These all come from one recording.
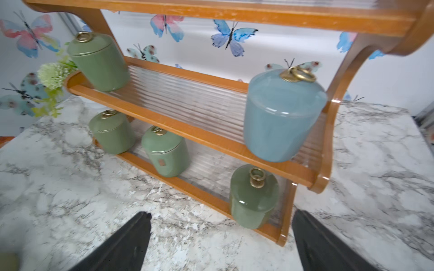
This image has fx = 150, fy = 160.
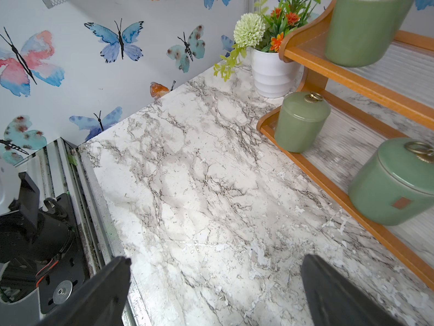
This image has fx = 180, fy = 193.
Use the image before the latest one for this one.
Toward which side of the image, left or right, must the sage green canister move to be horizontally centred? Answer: right
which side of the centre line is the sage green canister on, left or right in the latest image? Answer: right
